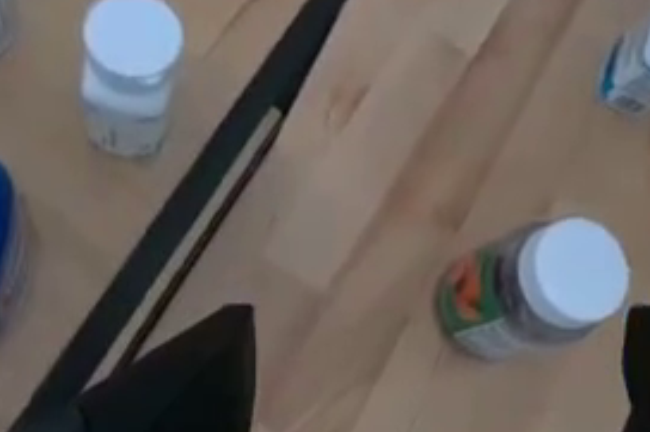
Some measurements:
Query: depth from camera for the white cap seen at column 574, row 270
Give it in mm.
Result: 361
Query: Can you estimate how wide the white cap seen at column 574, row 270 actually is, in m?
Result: 0.053
